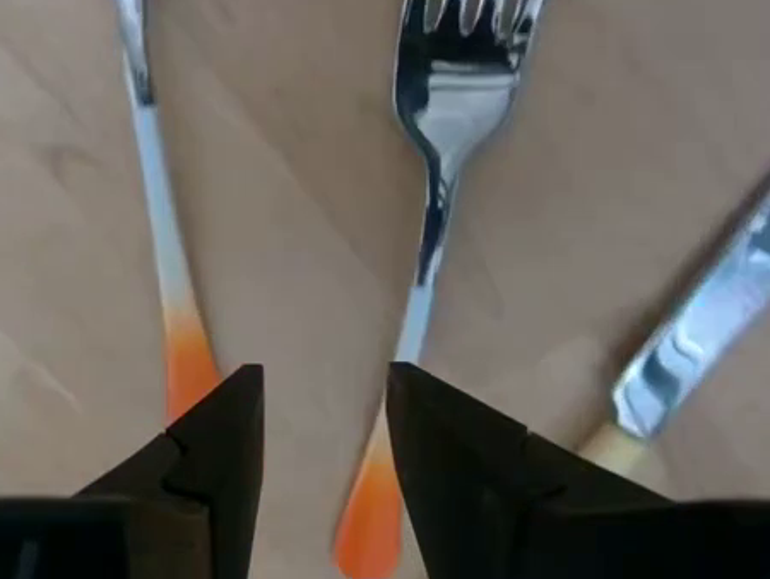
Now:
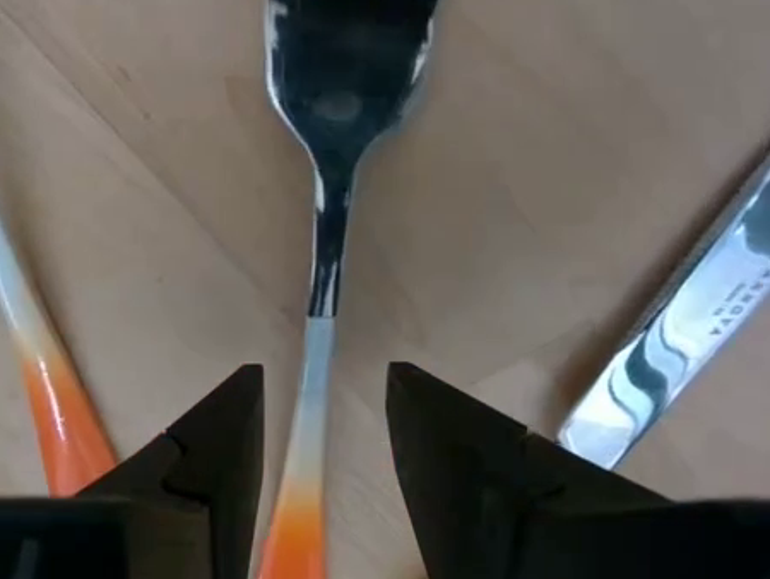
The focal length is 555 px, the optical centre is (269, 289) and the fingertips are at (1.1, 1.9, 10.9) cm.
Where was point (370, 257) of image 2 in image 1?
[466, 244]
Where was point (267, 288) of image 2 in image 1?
[379, 268]
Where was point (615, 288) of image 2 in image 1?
[661, 270]
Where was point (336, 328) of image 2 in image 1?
[433, 303]
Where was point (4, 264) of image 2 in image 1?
[166, 243]
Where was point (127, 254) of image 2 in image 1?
[266, 239]
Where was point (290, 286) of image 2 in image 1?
[397, 268]
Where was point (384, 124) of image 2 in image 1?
[483, 136]
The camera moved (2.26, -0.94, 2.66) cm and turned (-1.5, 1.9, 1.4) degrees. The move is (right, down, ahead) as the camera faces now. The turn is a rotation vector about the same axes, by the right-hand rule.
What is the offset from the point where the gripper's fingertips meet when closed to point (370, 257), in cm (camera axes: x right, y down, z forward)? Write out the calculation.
In image 1: (466, 244)
Lens distortion: small
With the camera's turn undone = (466, 244) rotated by (1.5, -1.9, -1.4) degrees = (445, 225)
Shift in x = 445 - 370 = 75 px
Pixels from centre = 445 - 269 = 176 px
Depth = (focal length * move right - pixels from centre * move ahead) / shift = (555 * 2.26 - 176 * 2.66) / 75 = (1254.3 - 468.16) / 75 = 786.14 / 75 = 10.5 cm
Right of the camera = (x - centre x) * depth / focal length = (370 - 269) * 10.5 / 555 = 1.9 cm
Down from the camera = (y - centre y) * depth / focal length = (257 - 289) * 10.5 / 555 = -0.6 cm
Offset = (right, down, depth) - fingertips = (1.9, -0.6, 10.5) - (1.1, 1.9, 10.9) = (0.8, -2.5, -0.4) cm
Between the fingers? no
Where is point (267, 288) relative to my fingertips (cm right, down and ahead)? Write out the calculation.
In image 1: (379, 268)
Lens distortion: small
With the camera's turn undone = (379, 268) rotated by (1.5, -1.9, -1.4) degrees = (359, 251)
Shift in x = 359 - 267 = 92 px
Pixels from centre = 359 - 269 = 90 px
Depth = (focal length * move right - pixels from centre * move ahead) / shift = (555 * 2.26 - 90 * 2.66) / 92 = (1254.3 - 239.4) / 92 = 1014.9 / 92 = 11.0 cm
Right of the camera = (x - centre x) * depth / focal length = (267 - 269) * 11.0 / 555 = 0.0 cm
Down from the camera = (y - centre y) * depth / focal length = (288 - 289) * 11.0 / 555 = 0.0 cm
Offset = (right, down, depth) - fingertips = (0.0, 0.0, 11.0) - (1.1, 1.9, 10.9) = (-1.1, -1.9, 0.1) cm
Between the fingers? maybe
